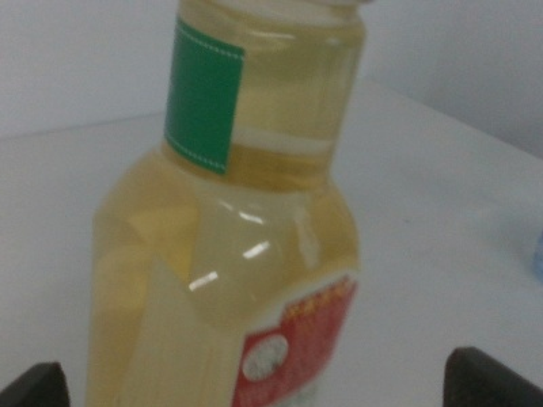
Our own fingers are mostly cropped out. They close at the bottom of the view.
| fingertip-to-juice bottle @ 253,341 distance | 2 centimeters |
